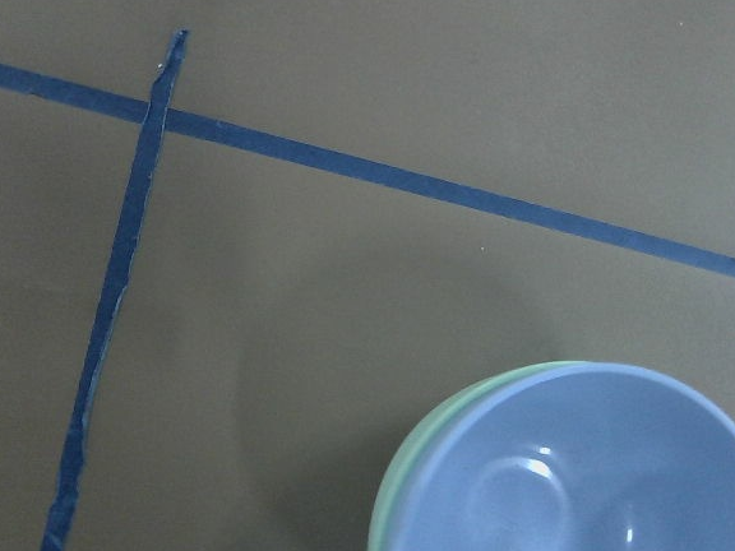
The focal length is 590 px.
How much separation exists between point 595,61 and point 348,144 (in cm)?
13.2

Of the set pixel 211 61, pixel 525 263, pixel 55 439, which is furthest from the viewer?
pixel 525 263

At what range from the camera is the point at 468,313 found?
274 millimetres

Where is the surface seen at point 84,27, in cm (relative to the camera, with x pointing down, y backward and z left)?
(-10.3, -25.1, 11.8)

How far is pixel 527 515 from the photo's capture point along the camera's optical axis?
24.7 cm

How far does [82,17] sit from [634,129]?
259mm

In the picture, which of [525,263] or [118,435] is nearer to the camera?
[118,435]

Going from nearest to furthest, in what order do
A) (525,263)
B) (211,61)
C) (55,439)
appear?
1. (55,439)
2. (211,61)
3. (525,263)

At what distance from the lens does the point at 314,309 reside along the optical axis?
0.261 meters

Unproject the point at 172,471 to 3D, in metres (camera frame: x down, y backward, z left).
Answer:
(0.082, -0.246, 0.081)

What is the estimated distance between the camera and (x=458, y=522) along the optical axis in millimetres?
239

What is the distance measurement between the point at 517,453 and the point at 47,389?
194 millimetres

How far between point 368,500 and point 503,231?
5.44 inches

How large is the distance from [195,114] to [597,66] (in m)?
0.194

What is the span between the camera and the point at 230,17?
263mm

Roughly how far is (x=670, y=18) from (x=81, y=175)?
0.293 meters

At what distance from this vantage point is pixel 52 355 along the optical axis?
0.240 m

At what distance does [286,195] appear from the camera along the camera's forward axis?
26.2 cm

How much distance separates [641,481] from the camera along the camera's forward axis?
242 millimetres

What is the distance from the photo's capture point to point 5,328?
238 millimetres

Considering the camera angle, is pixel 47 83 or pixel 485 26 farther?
pixel 485 26

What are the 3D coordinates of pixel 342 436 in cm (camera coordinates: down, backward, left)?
(7.1, -26.0, 1.1)

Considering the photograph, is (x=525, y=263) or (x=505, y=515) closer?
(x=505, y=515)
